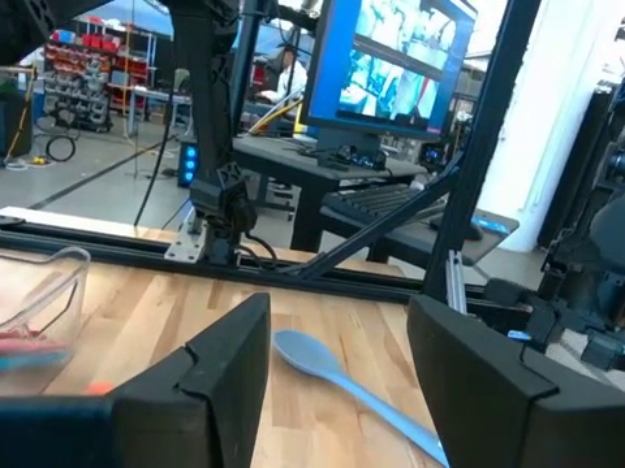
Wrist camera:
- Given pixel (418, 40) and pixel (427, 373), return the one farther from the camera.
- pixel (418, 40)
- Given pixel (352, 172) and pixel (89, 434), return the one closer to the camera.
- pixel (89, 434)
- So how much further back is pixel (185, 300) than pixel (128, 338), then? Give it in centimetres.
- roughly 10.3cm
